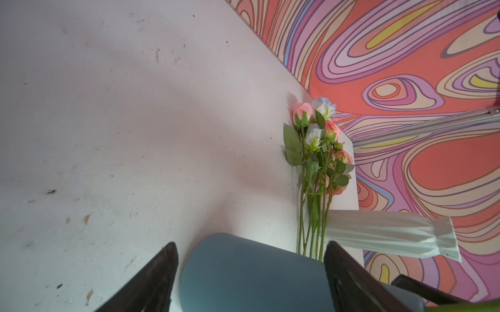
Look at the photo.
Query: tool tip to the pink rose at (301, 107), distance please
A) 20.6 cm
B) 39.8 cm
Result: B)
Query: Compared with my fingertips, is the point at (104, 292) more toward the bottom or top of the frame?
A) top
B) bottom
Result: B)
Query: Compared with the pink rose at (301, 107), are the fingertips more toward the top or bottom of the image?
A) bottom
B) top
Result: A)
